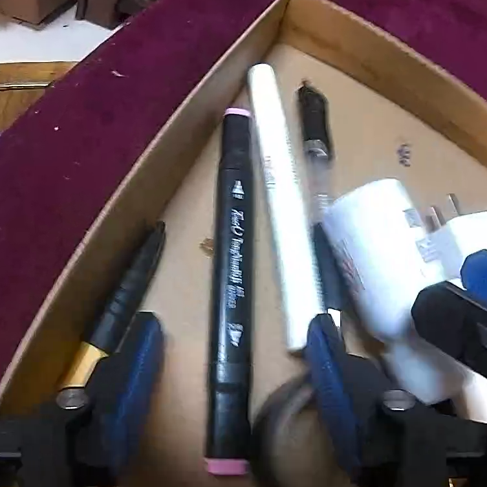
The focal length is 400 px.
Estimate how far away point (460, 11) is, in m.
0.376
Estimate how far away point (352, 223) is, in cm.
13.9
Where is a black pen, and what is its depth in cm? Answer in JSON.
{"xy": [315, 125], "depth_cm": 19.0}
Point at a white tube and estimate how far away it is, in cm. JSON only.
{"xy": [278, 192], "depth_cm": 15.7}
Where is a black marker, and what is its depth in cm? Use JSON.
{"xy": [233, 264], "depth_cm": 13.5}
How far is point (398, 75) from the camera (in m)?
0.223
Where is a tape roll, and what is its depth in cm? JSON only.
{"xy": [303, 457], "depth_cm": 11.8}
